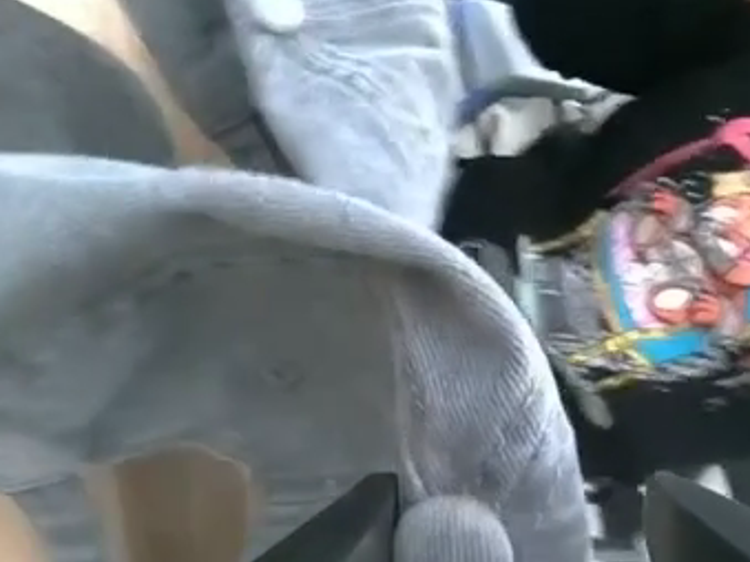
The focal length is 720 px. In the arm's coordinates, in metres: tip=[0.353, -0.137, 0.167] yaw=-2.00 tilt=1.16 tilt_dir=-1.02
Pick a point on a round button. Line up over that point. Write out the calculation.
Round button: pixel (454, 552)
Going straight down, the gripper lands at: (515, 496)
Gap right in the image: about -0.011 m
Gap up in the image: about -0.010 m
Image right, in the arm's axes = (cos(yaw), sin(yaw)) = (cos(-2.00), sin(-2.00)) = (-0.416, -0.909)
Image up, in the arm's axes = (-sin(yaw), cos(yaw)) = (0.909, -0.416)
Move = gap right * image right + gap up * image up = -0.011 * (-0.416, -0.909) + (-0.010) * (0.909, -0.416) = (-0.005, 0.014) m
Target = tip + move = (0.353, -0.137) + (-0.005, 0.014) = (0.348, -0.123) m
Distance to move = sqrt((-0.005)^2 + 0.014^2) = 0.015 m
Lined up before moving (within 0.02 m)? 0.015 < 0.02, so yes
